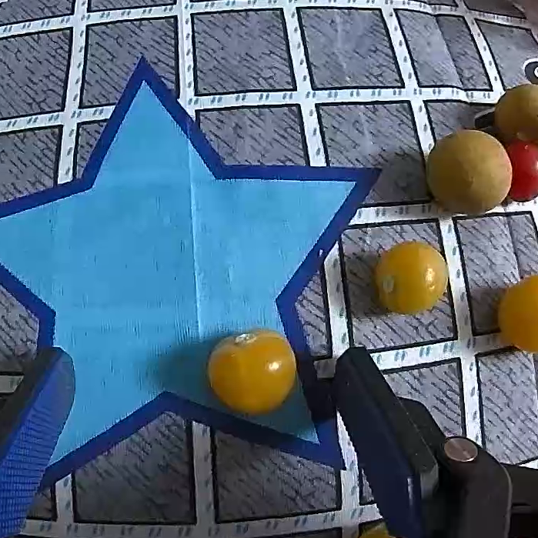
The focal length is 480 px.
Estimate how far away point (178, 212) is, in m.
0.139
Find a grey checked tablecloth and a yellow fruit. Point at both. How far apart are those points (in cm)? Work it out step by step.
Grey checked tablecloth: at (277, 67), depth ≈ 15.5 cm
Yellow fruit: at (252, 369), depth ≈ 10.7 cm
Gap across the image ≈ 8.9 cm
Depth gap = 15.5 − 10.7 = 4.8 cm
Total distance = √(gap across the image² + depth gap²) = √(8.9² + 4.8²) = 10.1 cm
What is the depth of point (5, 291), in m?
0.133
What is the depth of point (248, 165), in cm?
14.3
